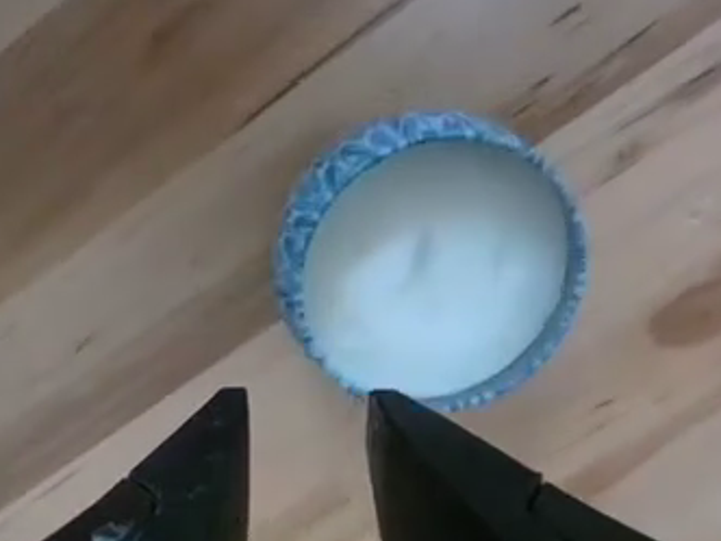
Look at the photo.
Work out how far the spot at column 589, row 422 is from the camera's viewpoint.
Approximately 20.7 cm.
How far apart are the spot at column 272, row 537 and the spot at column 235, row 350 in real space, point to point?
Approximately 5.9 cm.
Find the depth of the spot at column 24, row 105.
Approximately 14.7 cm.
